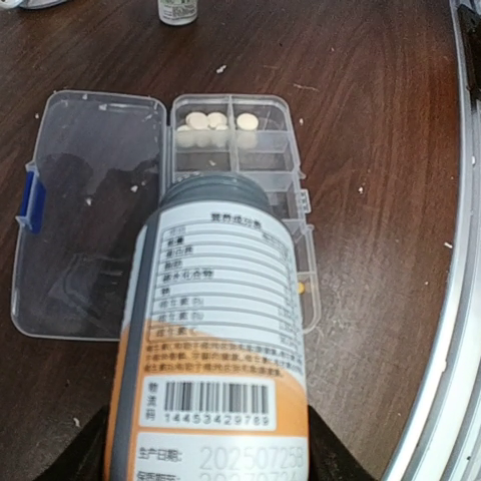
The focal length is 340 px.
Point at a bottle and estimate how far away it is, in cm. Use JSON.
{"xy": [208, 406], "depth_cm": 6.0}
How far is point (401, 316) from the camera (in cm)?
15.7
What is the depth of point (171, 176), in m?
0.161
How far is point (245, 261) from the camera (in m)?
0.080
